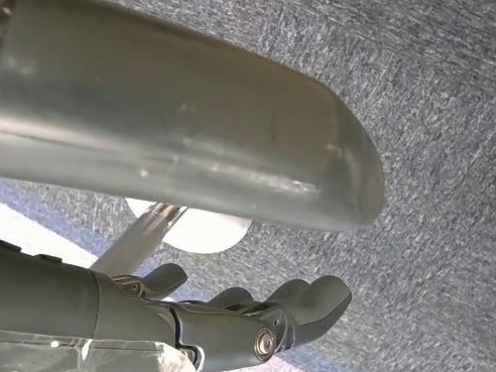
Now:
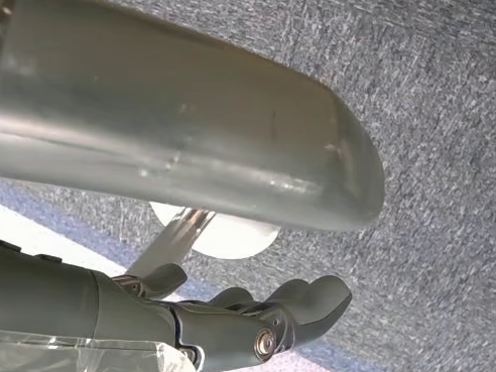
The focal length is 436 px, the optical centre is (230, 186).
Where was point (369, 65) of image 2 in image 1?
[340, 75]
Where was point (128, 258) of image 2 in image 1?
[100, 247]
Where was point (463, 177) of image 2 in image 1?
[423, 187]
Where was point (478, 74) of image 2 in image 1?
[440, 91]
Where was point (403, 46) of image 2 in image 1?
[373, 60]
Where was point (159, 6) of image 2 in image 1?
[141, 3]
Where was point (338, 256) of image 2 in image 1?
[303, 255]
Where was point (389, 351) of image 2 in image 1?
[348, 348]
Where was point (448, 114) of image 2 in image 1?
[411, 126]
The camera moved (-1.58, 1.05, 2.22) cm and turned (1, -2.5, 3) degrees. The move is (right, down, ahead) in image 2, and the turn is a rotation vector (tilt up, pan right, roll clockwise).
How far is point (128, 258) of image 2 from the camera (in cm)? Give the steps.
In image 1: (100, 247)
Lens distortion: small
Without the rotation = (100, 247) rotated by (-1, 2.5, -3) degrees = (124, 260)
Shift in x = 124 - 128 = -4 px, too small to triangulate
Estimated depth ≈ 109.1 cm
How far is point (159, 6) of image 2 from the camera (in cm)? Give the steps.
In image 1: (141, 3)
Lens distortion: small
Without the rotation = (141, 3) rotated by (-1, 2.5, -3) degrees = (152, 18)
Shift in y = 18 - 6 = 12 px
Pixels from centre = 18 - 186 = -168 px
Depth = (focal length · move down - pixels from centre · move ahead) / shift = (436 · 1.05 - (-168) · 2.22) / 12 = (457.8 - (-372.96)) / 12 = 830.76 / 12 = 69.2 cm
